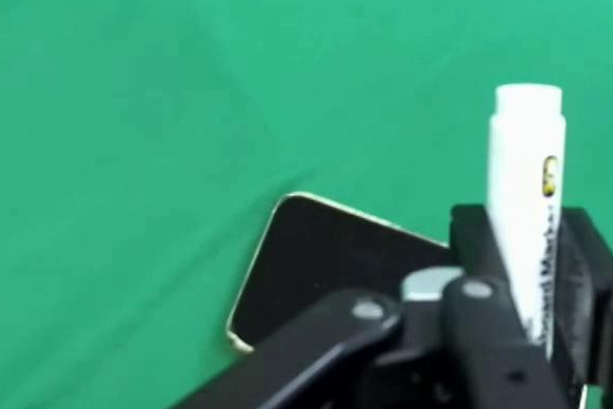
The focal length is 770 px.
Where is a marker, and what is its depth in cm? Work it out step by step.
Location: (523, 195)
Edges: (490, 217), (558, 221)
Span in the image = sqrt((558 - 490)^2 + (221 - 217)^2) = 68 px
Actual span ≈ 1.4 cm
Depth = focal length * actual span / span in the image = 770 * 1.4 / 68 = 15.9 cm
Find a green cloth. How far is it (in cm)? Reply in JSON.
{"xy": [102, 11], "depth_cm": 37.2}
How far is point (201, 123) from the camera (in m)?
0.353
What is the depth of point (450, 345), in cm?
11.0
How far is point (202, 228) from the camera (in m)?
0.330
